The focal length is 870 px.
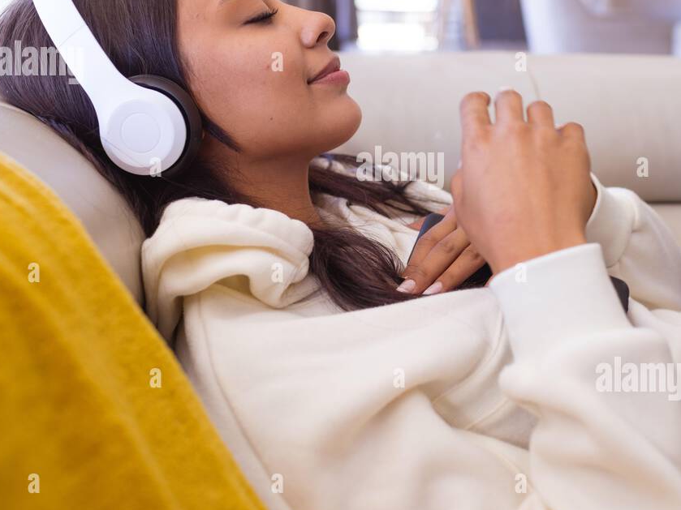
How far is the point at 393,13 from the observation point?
889 centimetres

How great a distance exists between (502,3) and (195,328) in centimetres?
672

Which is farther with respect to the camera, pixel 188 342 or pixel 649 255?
pixel 649 255

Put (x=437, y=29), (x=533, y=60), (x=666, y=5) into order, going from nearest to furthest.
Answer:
1. (x=533, y=60)
2. (x=666, y=5)
3. (x=437, y=29)

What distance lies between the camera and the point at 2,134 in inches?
27.3

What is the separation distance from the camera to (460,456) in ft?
2.25

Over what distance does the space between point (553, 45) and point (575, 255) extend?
3586 mm

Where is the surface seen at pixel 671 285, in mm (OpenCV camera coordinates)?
(398, 38, 1024)

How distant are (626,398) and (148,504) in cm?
33

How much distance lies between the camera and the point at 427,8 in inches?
356

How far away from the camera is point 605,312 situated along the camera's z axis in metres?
0.64

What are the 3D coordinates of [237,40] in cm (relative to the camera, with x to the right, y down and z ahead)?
(-11, -22, 89)

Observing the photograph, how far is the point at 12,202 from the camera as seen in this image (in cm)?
55

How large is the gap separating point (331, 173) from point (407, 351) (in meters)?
0.48

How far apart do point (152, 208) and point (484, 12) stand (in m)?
6.54

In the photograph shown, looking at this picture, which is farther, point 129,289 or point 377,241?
point 377,241

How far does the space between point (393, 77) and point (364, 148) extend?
0.51 feet

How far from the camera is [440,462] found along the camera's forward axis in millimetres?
680

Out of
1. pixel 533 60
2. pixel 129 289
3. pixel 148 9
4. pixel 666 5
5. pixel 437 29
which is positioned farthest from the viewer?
pixel 437 29

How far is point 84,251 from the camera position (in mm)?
576

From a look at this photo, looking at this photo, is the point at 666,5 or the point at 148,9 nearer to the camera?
the point at 148,9

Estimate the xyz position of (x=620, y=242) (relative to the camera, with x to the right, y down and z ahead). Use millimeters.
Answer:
(318, -14, 970)

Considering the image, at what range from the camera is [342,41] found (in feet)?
21.7
